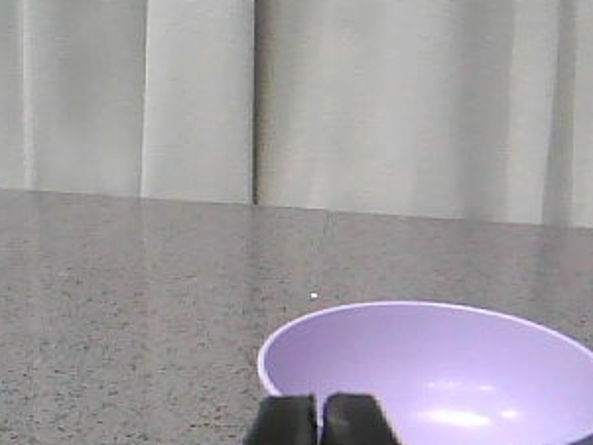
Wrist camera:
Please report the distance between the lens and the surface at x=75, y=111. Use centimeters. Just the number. 80.8
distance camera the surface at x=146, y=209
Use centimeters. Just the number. 78.5
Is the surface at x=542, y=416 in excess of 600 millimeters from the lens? no
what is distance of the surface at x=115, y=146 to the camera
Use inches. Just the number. 32.2
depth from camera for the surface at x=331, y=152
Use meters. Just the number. 0.805
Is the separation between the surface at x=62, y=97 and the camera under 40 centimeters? no
